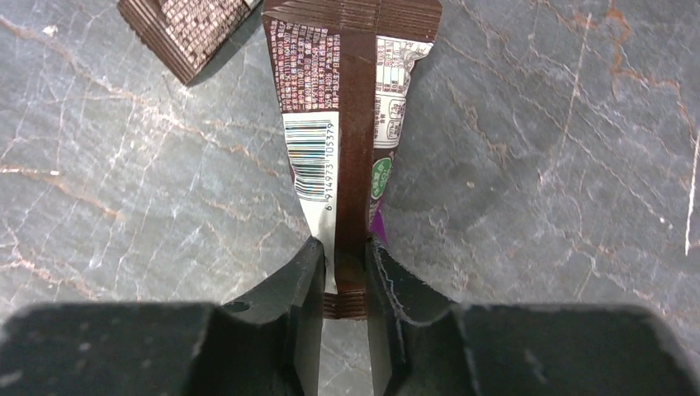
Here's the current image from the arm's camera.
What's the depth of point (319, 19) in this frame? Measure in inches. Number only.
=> 4.9
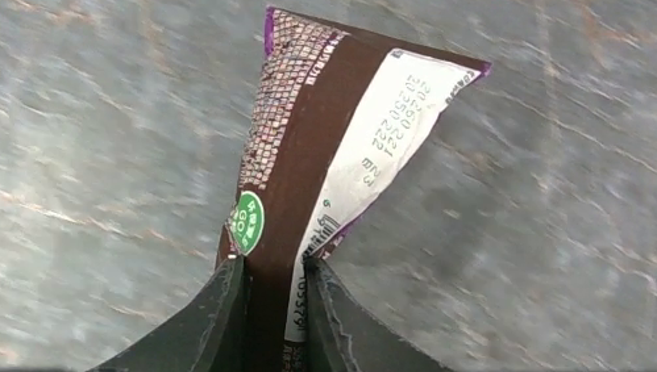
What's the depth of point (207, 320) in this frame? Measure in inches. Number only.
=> 3.8
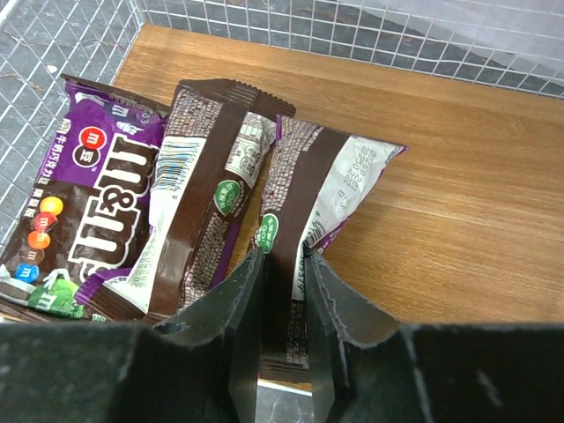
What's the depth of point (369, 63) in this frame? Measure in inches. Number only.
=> 9.4
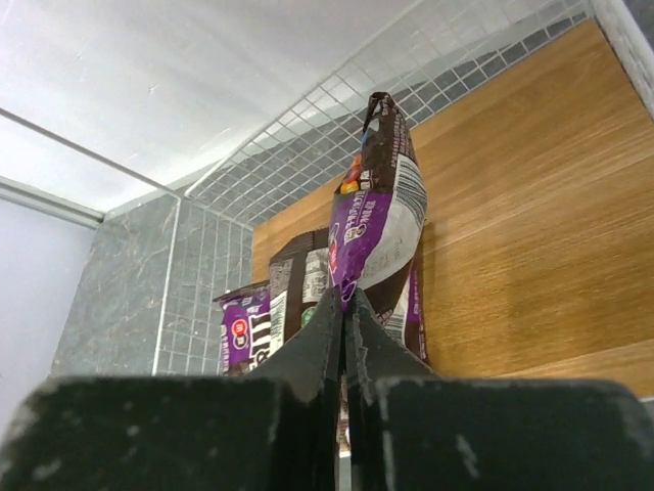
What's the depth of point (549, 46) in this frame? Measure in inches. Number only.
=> 9.5
